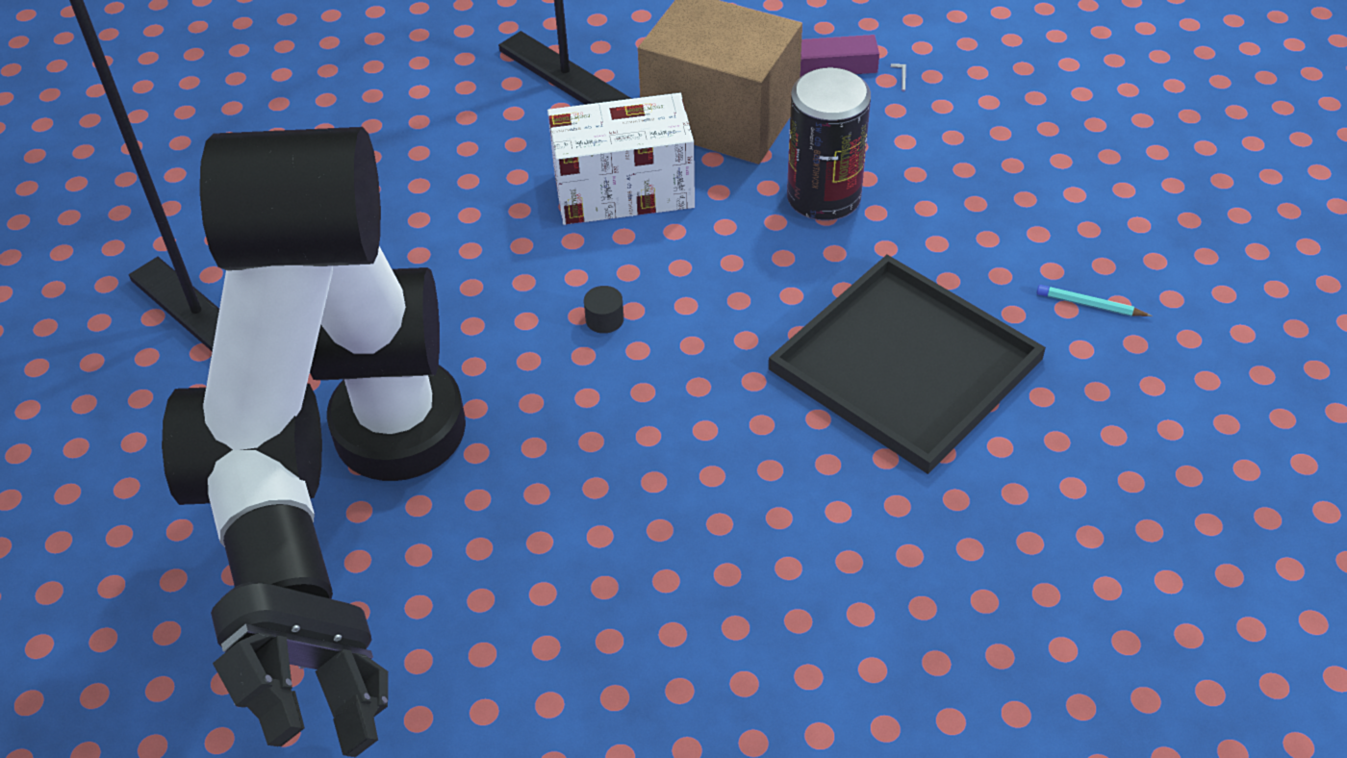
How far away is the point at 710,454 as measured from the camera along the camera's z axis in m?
1.176

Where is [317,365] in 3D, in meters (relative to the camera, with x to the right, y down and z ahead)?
(-0.251, -0.010, 1.075)

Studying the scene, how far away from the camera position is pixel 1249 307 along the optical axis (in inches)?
49.66

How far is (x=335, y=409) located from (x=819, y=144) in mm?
451

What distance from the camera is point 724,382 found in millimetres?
1223

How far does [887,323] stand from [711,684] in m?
0.362

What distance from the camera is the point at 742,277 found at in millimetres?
1297

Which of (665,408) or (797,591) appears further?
(665,408)

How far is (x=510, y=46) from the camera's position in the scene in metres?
1.490

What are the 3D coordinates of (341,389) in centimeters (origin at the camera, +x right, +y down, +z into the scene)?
(-25.8, 0.8, 118.2)

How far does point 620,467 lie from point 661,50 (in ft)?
1.317

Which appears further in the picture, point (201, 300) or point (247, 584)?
point (201, 300)

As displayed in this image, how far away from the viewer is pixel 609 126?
1.309 m

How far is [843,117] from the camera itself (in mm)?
1247

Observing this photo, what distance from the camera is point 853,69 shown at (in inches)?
57.59

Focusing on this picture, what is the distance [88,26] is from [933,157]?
726 mm
